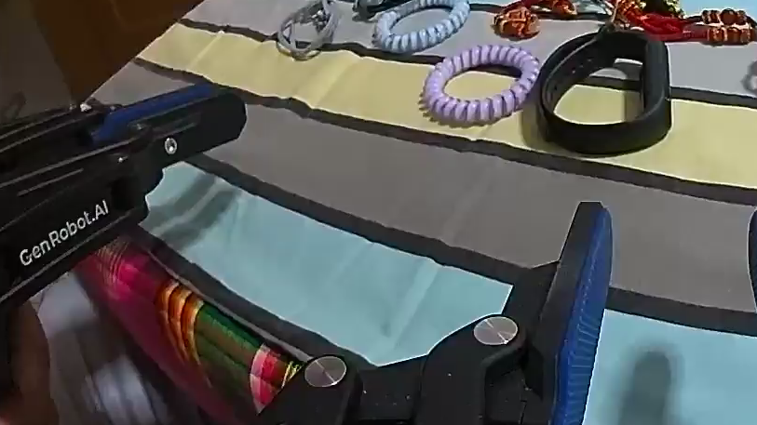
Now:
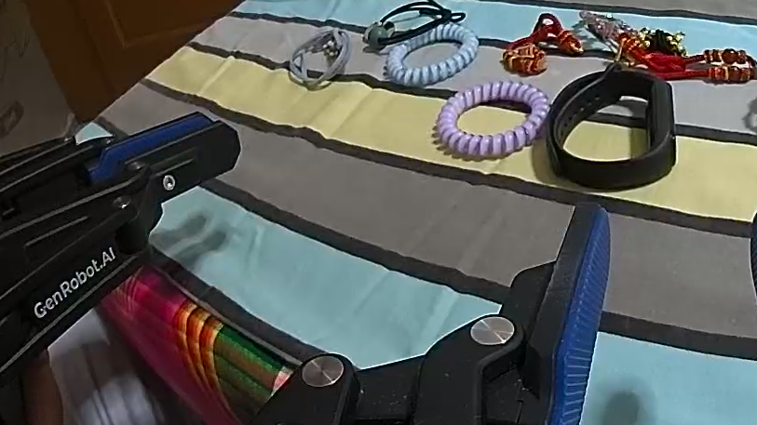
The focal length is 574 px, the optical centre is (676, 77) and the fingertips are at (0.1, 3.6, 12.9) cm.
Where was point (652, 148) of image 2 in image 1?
[646, 110]
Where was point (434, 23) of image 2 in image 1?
out of view
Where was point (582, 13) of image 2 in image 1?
out of view
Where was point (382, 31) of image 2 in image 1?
out of view
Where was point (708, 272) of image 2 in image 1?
[704, 241]
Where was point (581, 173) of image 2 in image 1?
[572, 137]
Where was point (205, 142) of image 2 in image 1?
[208, 109]
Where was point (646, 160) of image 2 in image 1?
[640, 123]
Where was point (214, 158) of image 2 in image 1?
[216, 125]
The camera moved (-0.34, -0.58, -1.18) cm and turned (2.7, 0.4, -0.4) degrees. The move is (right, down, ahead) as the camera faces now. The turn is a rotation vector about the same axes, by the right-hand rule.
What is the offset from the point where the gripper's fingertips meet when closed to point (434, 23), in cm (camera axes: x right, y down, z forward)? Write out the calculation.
Match in image 1: out of view, so can't triangulate
Estimated depth ≈ 31.8 cm
Right of the camera ≈ -14.3 cm
Down from the camera ≈ -3.2 cm
From the fingertips = (right, down, depth) − fingertips = (-14.3, -3.2, 31.8) − (0.1, 3.6, 12.9) = (-14.4, -6.8, 18.9) cm
Would closing now pinch that exact spot? no
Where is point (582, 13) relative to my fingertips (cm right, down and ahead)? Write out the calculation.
Match in image 1: out of view, so can't triangulate
Estimated depth ≈ 32.8 cm
Right of the camera = (x − centre x) × depth ÷ focal length = (582 − 676) × 32.8 ÷ 574 = -5.4 cm
Down from the camera = (y − centre y) × depth ÷ focal length = (13 − 77) × 32.8 ÷ 574 = -3.7 cm
From the fingertips = (right, down, depth) − fingertips = (-5.4, -3.7, 32.8) − (0.1, 3.6, 12.9) = (-5.5, -7.3, 19.9) cm
Would closing now pinch that exact spot? no
